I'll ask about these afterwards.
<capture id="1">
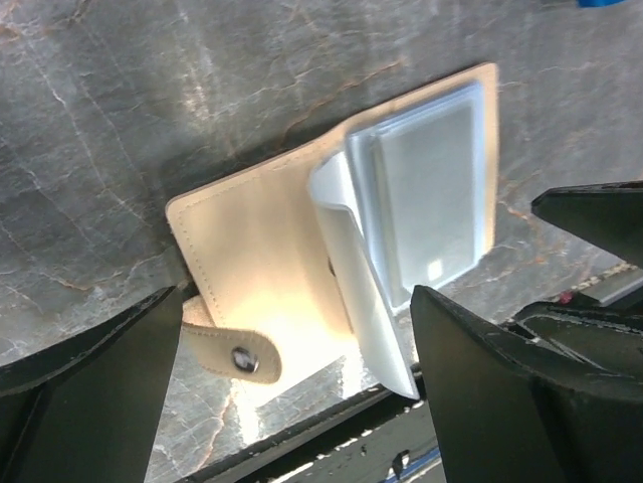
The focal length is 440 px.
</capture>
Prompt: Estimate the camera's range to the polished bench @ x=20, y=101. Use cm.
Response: 11.5 centimetres

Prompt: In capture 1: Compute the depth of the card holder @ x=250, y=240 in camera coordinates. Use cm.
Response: 16.2 centimetres

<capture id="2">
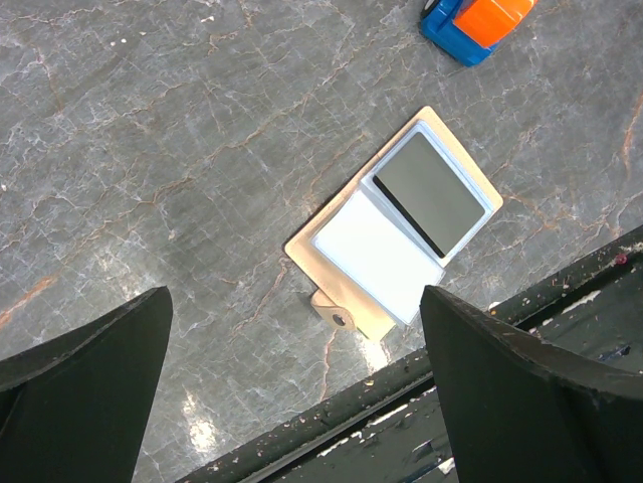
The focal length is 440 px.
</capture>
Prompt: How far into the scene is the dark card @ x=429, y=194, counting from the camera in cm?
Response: 33.6 centimetres

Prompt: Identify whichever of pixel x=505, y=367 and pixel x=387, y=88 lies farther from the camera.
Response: pixel x=387, y=88

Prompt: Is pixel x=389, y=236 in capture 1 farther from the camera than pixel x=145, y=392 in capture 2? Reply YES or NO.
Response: YES

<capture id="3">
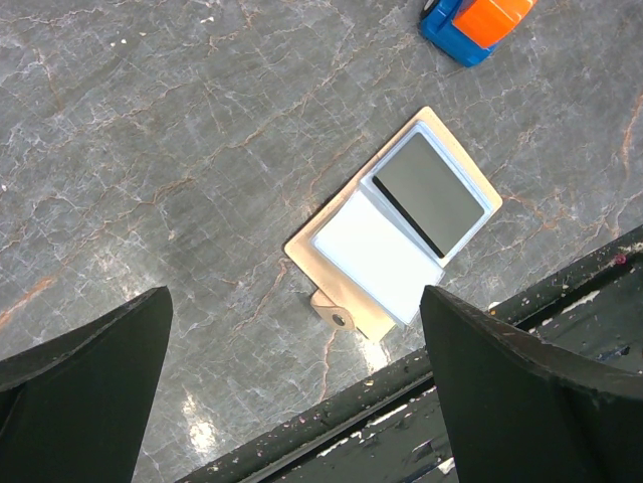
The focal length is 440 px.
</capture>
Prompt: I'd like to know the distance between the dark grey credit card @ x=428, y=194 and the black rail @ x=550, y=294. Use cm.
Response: 15.7 centimetres

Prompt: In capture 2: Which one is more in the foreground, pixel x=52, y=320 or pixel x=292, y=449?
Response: pixel x=52, y=320

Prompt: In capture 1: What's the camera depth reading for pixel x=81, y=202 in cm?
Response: 13.2 centimetres

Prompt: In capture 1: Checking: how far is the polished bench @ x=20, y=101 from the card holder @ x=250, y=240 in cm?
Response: 8.2 centimetres

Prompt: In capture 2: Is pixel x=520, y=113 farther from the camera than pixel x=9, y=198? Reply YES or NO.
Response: YES

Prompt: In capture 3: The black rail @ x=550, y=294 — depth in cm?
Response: 39.3 centimetres

